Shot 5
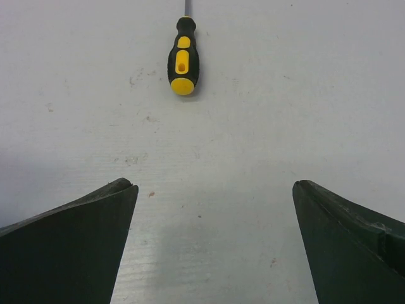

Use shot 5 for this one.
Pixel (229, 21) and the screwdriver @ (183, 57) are 4.2 in apart.
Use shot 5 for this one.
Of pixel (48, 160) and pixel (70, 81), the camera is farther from pixel (70, 81).
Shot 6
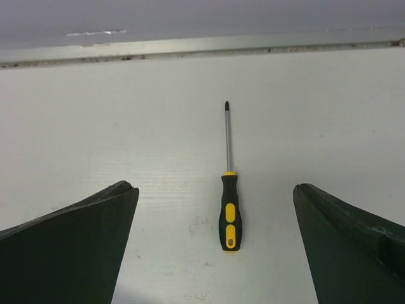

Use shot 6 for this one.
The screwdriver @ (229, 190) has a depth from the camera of 14.0 in.
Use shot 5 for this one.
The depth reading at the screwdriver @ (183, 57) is 10.0 in.
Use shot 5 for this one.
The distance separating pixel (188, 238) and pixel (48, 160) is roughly 5.4 in.
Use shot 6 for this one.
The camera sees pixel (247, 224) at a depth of 14.5 in.
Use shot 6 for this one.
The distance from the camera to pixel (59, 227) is 3.3 in.
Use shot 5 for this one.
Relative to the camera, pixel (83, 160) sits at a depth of 9.4 in.
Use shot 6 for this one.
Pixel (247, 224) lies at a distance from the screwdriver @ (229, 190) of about 2.2 in.
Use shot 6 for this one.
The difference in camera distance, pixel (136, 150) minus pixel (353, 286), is 12.2 in.
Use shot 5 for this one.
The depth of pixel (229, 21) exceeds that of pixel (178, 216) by 4.3 in.
